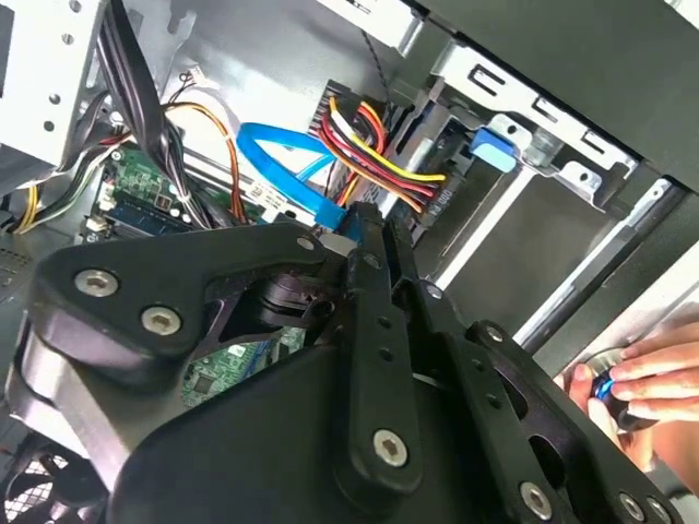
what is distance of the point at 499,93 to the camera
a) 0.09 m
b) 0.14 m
b) 0.14 m
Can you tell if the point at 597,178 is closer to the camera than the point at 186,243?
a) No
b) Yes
a) No
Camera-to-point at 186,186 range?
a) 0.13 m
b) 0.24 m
b) 0.24 m
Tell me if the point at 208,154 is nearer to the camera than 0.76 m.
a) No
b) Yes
b) Yes
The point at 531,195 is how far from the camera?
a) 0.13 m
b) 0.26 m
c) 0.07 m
b) 0.26 m
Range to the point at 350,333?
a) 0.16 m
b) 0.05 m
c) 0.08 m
c) 0.08 m
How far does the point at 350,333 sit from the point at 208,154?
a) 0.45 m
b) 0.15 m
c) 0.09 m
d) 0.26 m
d) 0.26 m
